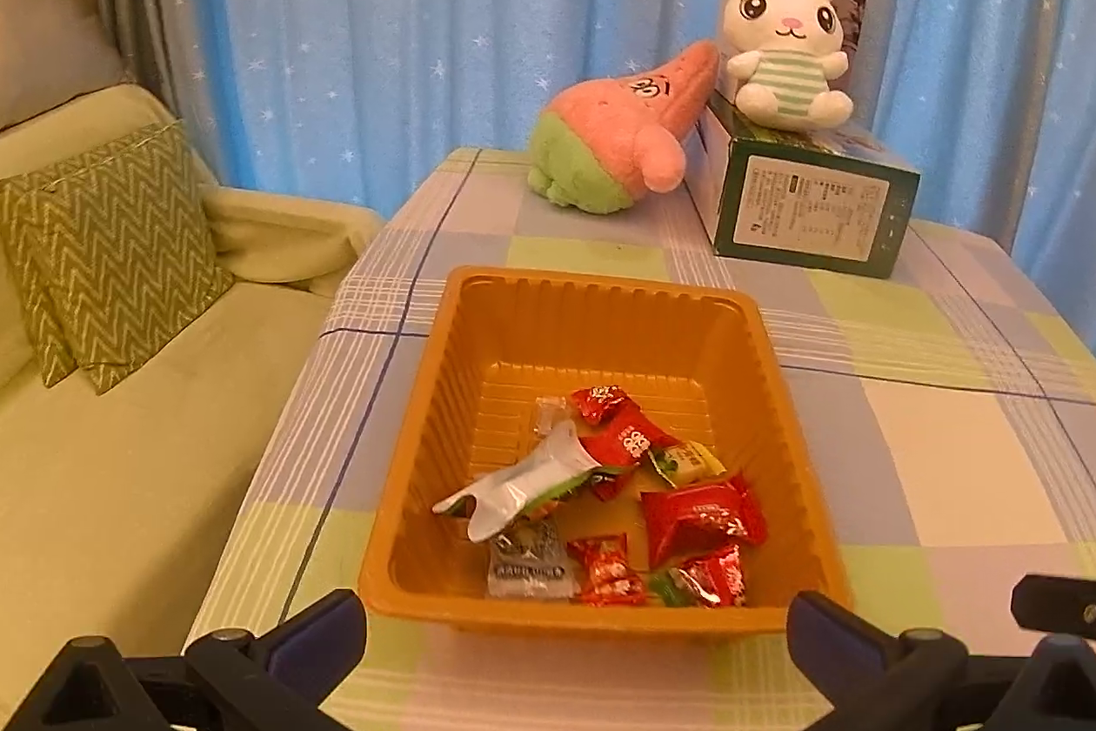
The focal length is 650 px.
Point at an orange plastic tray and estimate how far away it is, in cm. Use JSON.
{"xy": [515, 337], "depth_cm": 46.0}
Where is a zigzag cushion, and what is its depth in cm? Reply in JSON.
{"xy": [109, 243], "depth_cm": 84.2}
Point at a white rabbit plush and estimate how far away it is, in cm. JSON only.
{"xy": [785, 30], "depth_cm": 51.2}
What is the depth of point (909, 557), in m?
0.371
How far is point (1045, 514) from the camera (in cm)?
40.5
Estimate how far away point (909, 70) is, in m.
0.761
